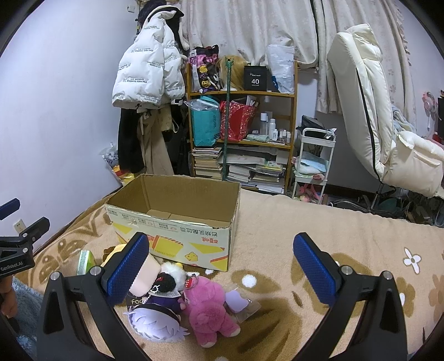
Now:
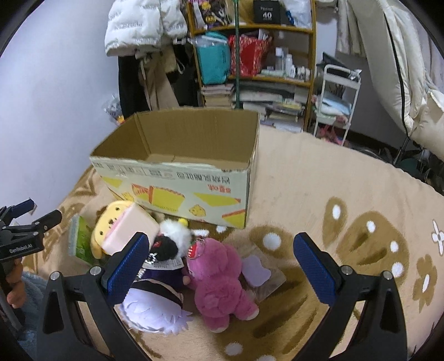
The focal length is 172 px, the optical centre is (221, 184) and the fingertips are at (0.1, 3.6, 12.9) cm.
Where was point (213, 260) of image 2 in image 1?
[204, 290]
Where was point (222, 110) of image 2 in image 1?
[212, 180]
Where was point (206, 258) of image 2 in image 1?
[199, 288]
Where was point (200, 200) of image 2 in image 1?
[195, 248]
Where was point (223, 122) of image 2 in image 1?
[211, 190]
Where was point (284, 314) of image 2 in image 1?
[262, 333]
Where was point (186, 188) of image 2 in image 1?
[185, 238]
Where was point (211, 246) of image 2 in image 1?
[202, 280]
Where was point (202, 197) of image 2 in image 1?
[197, 246]
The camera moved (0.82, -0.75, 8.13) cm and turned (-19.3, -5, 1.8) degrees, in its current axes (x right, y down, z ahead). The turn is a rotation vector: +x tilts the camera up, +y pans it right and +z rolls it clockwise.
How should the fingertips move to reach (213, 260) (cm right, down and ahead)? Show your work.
Match in image 1: (204, 290)
Lens distortion: too large to triangulate
Depth by eye ≈ 17.1 cm
Right of the camera ≈ -0.8 cm
Down from the camera ≈ 8.1 cm
From the fingertips = (right, down, depth) - fingertips = (-0.8, 8.1, 17.1) - (0.1, 3.6, 12.9) = (-0.9, 4.5, 4.2) cm
Would closing now pinch that exact spot? no
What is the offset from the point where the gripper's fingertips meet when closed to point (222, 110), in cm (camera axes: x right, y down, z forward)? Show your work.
Match in image 1: (212, 180)
Lens distortion: too large to triangulate
Depth by eye ≈ 25.6 cm
Right of the camera ≈ 0.3 cm
Down from the camera ≈ -11.8 cm
From the fingertips = (right, down, depth) - fingertips = (0.3, -11.8, 25.6) - (0.1, 3.6, 12.9) = (0.2, -15.4, 12.7) cm
Would closing now pinch that exact spot? no
